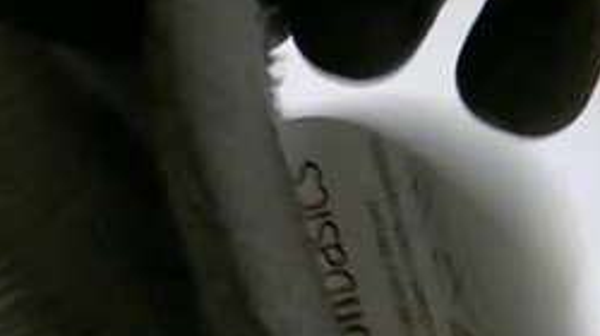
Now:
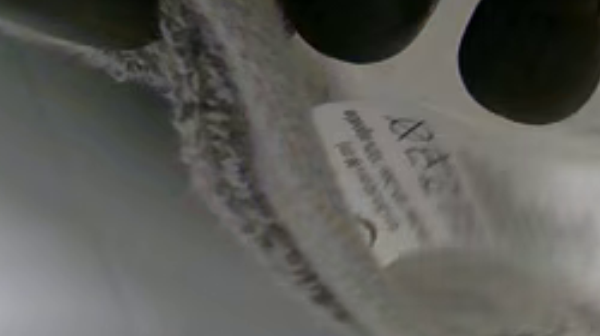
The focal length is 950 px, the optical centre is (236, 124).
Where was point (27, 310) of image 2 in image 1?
out of view
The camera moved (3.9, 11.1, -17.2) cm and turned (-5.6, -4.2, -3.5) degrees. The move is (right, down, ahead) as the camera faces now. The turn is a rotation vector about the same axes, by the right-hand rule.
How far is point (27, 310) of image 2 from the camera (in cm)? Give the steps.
Match in image 1: out of view, so can't triangulate
Estimated depth: about 22.1 cm
